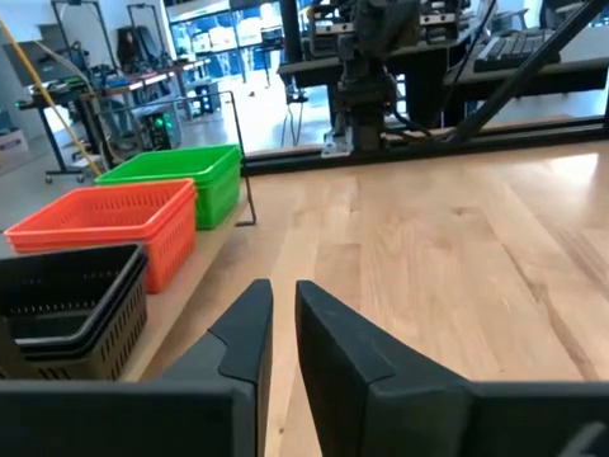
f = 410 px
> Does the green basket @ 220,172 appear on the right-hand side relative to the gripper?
no
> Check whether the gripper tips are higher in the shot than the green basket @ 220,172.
no
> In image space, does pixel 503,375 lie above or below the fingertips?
below
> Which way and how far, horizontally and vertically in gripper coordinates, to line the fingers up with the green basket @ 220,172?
0.042 m left, then 0.040 m down
